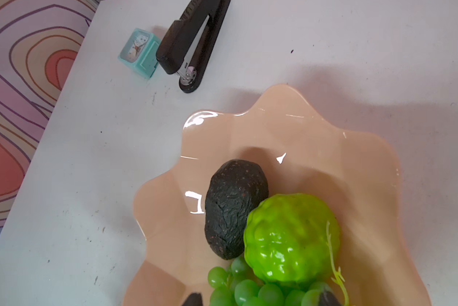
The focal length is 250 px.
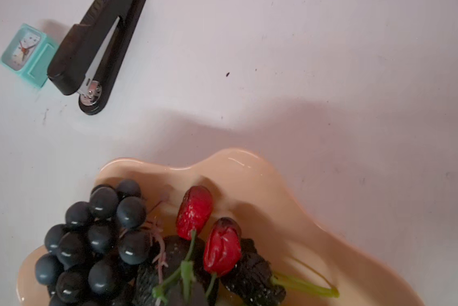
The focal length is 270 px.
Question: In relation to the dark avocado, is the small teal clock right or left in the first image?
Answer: left

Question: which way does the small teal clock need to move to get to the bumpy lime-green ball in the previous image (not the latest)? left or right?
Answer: right

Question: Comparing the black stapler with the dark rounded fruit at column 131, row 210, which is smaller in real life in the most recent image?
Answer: dark rounded fruit

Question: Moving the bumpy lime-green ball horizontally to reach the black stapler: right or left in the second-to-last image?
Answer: left

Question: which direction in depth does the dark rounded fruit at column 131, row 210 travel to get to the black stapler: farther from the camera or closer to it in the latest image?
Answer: farther

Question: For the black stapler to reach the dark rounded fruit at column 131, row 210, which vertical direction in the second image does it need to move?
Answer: down

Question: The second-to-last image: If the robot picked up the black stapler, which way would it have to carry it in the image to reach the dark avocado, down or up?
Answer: down

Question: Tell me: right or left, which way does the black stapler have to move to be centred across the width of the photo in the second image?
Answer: right

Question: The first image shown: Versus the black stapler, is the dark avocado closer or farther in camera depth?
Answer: closer

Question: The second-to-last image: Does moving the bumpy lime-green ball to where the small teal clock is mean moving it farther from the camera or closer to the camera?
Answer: farther

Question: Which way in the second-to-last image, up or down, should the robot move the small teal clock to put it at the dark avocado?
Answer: down

